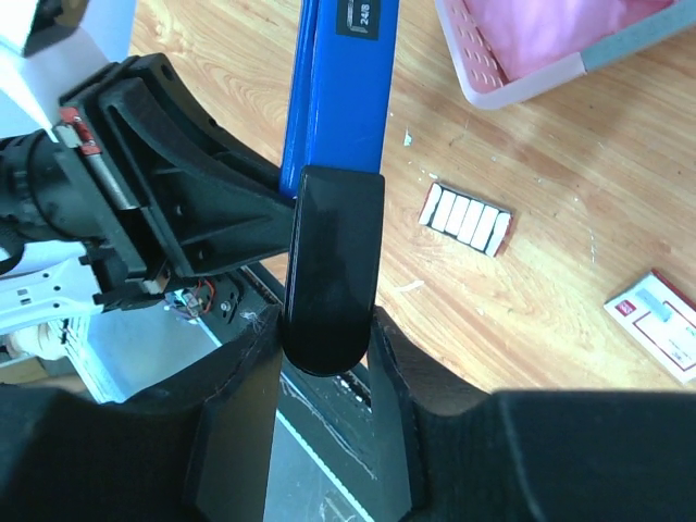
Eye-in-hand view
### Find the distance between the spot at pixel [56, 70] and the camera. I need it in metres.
Approx. 0.166 metres

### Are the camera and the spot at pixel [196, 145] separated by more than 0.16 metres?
Yes

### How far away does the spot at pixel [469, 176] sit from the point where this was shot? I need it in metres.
Approx. 0.356 metres

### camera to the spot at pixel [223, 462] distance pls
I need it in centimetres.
Approx. 7.4 centimetres

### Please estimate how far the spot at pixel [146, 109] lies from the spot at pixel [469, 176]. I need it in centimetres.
Approx. 26.0 centimetres

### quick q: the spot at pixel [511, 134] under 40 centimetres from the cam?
Yes

